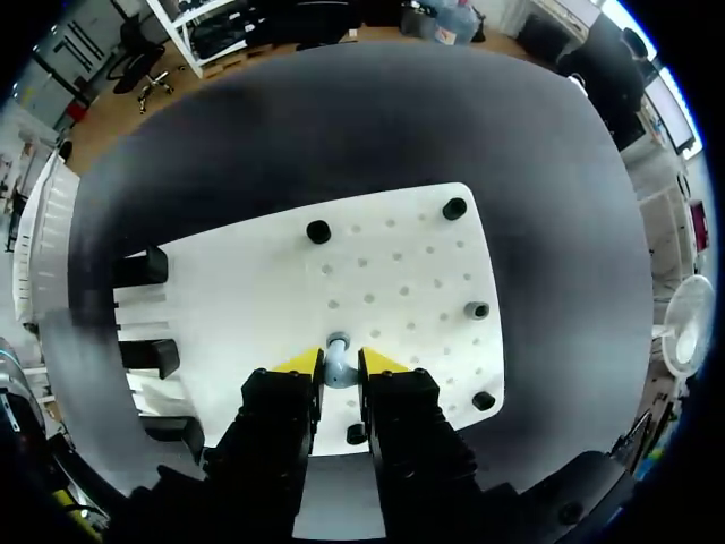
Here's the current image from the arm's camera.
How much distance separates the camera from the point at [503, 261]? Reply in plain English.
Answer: 5.4 in.
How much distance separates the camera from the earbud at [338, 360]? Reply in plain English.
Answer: 3.8 in.
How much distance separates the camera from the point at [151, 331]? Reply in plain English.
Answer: 5.2 in.
